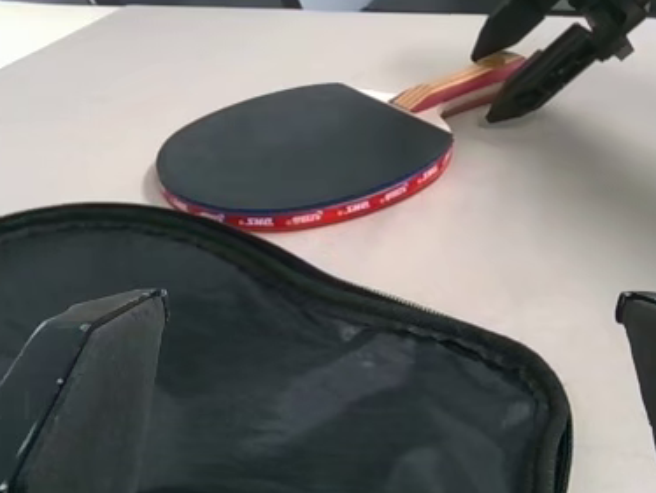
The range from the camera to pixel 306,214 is 13.5in.
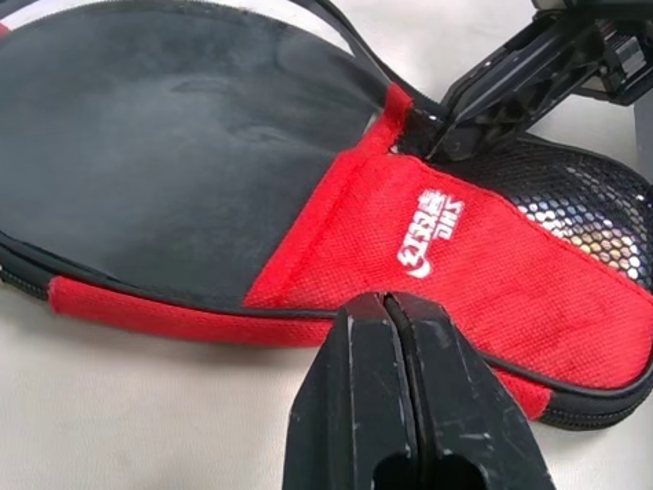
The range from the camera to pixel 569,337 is 6.3in.
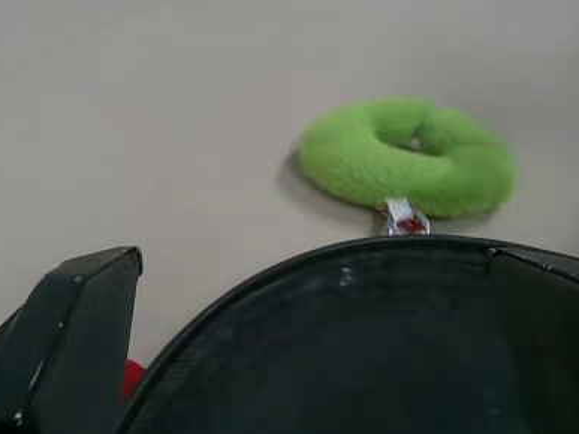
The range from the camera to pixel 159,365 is 5.9in.
